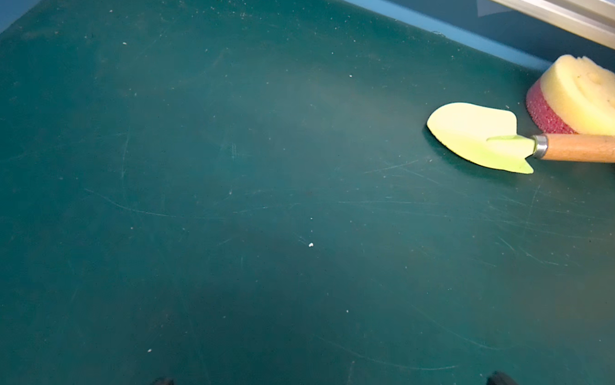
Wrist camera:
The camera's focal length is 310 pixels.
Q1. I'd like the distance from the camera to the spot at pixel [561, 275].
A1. About 8in from the camera.

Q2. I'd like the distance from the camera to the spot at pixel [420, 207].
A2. About 9in from the camera.

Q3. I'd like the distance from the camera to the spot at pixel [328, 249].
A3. About 7in from the camera.

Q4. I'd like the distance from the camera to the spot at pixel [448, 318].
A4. About 7in from the camera.

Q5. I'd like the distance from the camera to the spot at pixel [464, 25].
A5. About 14in from the camera.

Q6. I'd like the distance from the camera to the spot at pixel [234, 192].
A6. About 8in from the camera.

